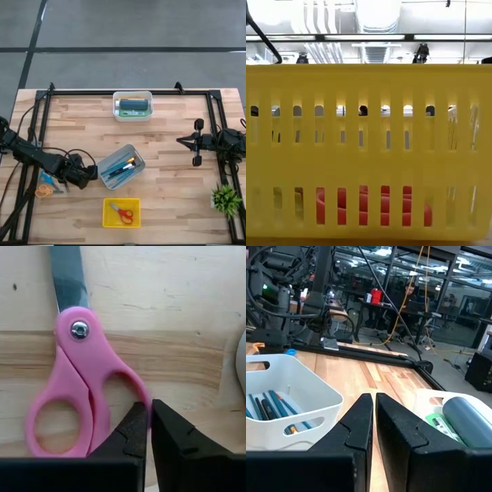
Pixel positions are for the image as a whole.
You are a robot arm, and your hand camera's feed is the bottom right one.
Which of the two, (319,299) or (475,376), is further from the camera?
(475,376)

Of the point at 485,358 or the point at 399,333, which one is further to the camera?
the point at 399,333

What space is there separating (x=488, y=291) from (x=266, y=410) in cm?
452.1

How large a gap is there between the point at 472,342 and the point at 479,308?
617 millimetres

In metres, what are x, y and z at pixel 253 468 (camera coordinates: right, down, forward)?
(-0.019, 0.016, 0.034)

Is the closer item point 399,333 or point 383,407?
point 383,407

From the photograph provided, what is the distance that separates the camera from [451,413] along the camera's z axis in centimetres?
39.2

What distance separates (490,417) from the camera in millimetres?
393

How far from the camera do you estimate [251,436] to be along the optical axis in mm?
250

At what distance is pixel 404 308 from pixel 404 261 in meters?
0.715

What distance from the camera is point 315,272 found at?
2.015 feet

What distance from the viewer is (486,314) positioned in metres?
4.110

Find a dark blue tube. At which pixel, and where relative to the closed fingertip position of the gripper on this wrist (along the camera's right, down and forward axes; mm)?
(473, 425), offset (154, 68, 237)

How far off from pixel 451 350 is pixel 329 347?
3.799 meters

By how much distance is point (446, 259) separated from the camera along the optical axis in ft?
11.918

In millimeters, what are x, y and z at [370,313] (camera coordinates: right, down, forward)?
(24, -907, 3628)

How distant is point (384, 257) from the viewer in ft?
11.351

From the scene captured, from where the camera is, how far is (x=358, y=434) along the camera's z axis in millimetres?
65
